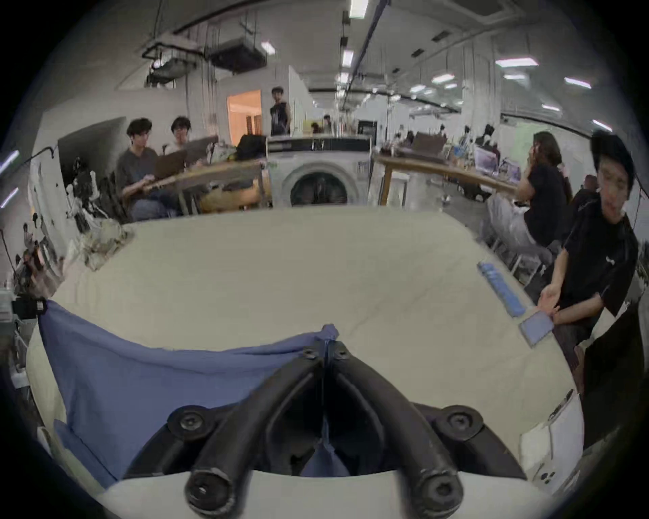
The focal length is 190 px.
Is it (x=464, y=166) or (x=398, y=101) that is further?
(x=398, y=101)

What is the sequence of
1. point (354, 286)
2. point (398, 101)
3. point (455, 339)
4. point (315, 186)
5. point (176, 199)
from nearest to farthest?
point (455, 339) < point (354, 286) < point (315, 186) < point (176, 199) < point (398, 101)

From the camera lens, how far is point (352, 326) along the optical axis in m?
0.326

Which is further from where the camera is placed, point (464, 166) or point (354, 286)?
point (464, 166)

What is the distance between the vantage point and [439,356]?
10.34 inches

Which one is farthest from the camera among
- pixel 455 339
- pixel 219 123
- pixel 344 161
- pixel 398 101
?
pixel 398 101

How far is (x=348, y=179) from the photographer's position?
1.026 metres

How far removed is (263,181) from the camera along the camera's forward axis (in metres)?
1.200

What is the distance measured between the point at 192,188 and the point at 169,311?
1.522 meters

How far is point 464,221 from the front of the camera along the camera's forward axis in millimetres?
1986

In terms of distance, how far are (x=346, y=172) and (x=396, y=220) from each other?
486 millimetres

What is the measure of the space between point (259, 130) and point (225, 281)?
593.5cm

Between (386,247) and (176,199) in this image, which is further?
(176,199)

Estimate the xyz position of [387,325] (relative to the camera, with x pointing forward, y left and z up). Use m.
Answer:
(0.324, -0.115, -0.120)

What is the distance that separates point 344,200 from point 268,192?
537mm

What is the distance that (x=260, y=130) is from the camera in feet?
15.142

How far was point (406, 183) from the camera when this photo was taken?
1809mm

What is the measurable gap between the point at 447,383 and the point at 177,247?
814 mm

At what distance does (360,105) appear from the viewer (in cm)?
522.9

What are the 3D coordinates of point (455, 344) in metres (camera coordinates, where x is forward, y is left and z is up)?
(0.277, -0.239, -0.155)

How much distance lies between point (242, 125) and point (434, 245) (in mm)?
6251

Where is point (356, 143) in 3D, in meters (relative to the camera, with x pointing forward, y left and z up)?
(0.902, -0.172, 0.622)

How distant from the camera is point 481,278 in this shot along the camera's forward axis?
0.414m
